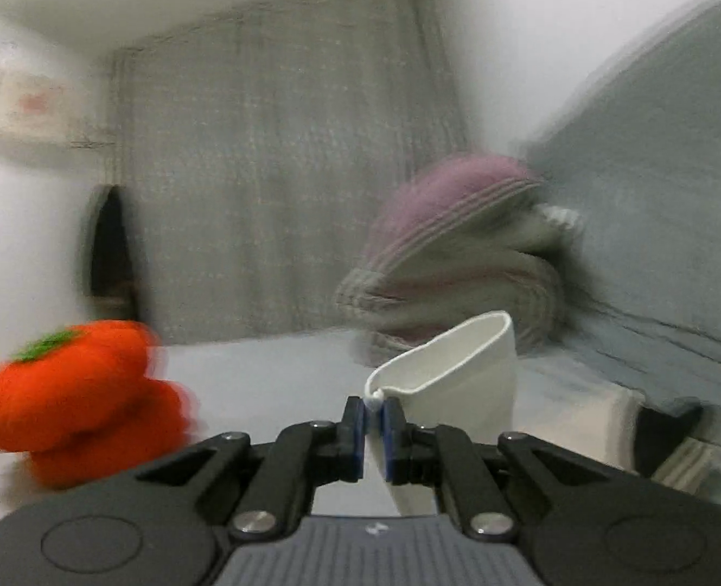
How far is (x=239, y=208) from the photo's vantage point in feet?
7.260

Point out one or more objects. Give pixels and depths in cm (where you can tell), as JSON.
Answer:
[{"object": "grey curtain", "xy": [273, 192], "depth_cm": 221.4}, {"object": "white sleeve cuff", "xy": [452, 376]}, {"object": "grey duvet", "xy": [696, 219], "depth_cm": 42.7}]

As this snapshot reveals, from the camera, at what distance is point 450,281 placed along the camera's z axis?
0.880 m

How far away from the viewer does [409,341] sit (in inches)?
35.31

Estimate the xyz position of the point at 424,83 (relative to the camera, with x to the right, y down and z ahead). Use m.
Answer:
(0.372, -1.260, 2.179)

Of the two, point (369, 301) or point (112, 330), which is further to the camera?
point (369, 301)

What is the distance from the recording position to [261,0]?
2.202 metres

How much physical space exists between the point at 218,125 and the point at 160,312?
1.185 metres

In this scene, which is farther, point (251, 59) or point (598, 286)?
point (251, 59)

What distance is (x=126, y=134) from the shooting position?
2.199 m

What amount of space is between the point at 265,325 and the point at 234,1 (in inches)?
87.04

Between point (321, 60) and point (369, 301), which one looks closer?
point (369, 301)

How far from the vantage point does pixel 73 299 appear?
1.997 metres

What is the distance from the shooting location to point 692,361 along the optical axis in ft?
1.359

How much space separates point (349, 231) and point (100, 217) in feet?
5.102

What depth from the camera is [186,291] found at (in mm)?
2252

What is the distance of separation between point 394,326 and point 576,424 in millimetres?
581

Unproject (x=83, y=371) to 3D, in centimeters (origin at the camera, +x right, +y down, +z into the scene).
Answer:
(-34.0, 9.2, 40.4)
